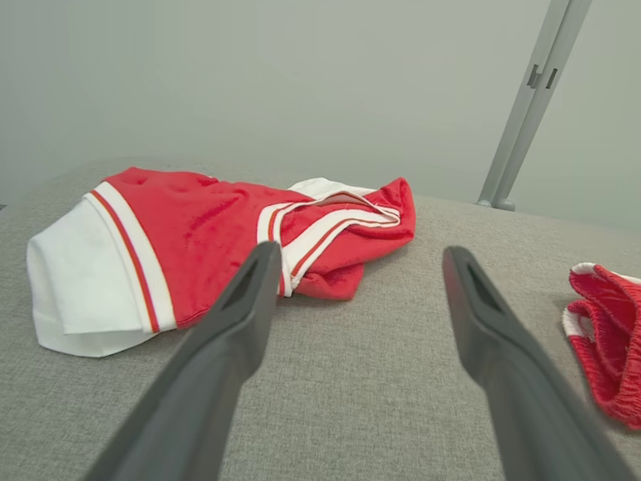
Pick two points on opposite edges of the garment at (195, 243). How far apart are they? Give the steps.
Actual span: about 28.9 cm
Edges: (30, 282), (411, 194)
Span in the image = sqrt((411 - 30)^2 + (282 - 194)^2) = 391 px
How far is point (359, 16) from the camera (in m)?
0.62
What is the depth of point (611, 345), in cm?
25.4
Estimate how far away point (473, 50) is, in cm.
65.1
